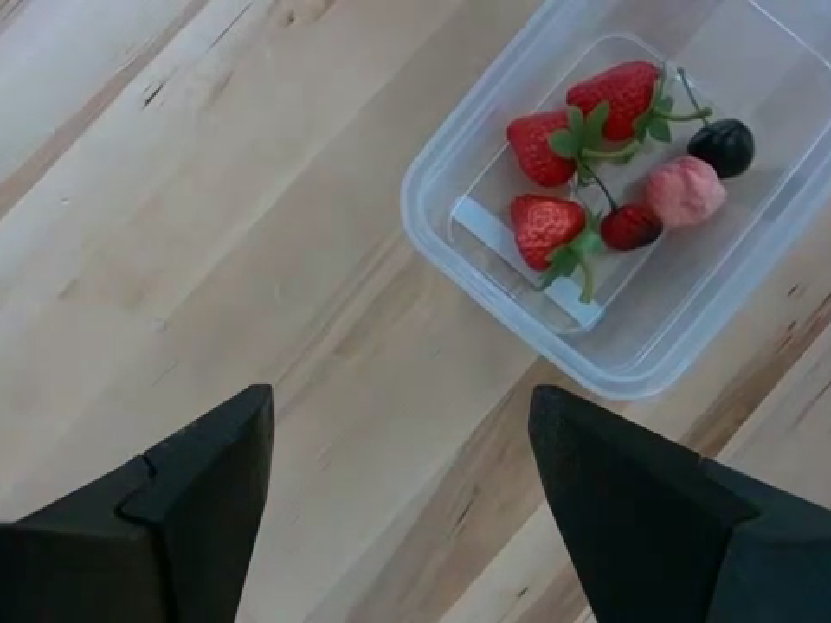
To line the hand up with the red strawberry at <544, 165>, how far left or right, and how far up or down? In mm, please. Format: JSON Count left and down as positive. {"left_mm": -66, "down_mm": -35}
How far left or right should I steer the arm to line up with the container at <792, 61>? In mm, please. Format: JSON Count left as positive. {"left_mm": -177}
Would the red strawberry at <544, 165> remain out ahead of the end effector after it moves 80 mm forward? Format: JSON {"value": true}
